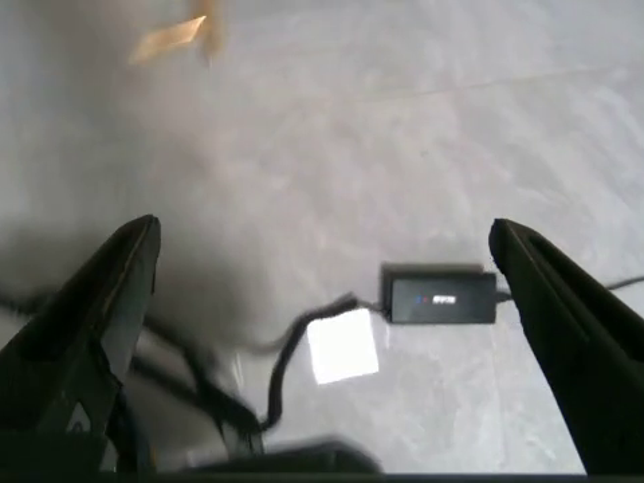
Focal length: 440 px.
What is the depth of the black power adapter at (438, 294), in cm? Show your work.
True span ≈ 20.7 cm
Opposite edges: (381, 294), (497, 294)
Apparent span = 497 - 381 = 116 px
Distance = focal length × true span / apparent span = 440 × 20.7 / 116 = 78.5 cm
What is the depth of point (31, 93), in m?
0.749
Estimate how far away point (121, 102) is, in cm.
76.2
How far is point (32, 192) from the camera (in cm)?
74.4
